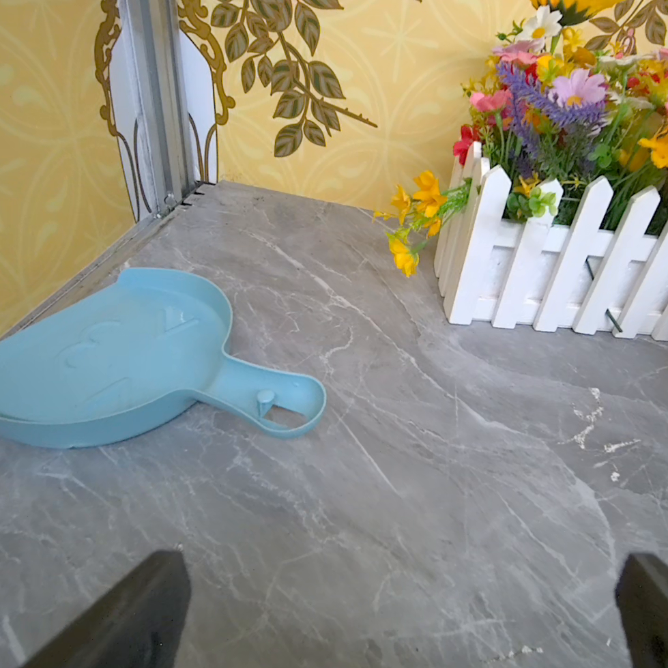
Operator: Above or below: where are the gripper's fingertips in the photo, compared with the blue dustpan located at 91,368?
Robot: below
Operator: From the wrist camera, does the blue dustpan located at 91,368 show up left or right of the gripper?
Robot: left
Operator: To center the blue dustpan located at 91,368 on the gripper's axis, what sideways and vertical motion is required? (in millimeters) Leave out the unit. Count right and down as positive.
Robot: -180, 59
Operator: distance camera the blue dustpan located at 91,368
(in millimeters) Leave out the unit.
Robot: 271
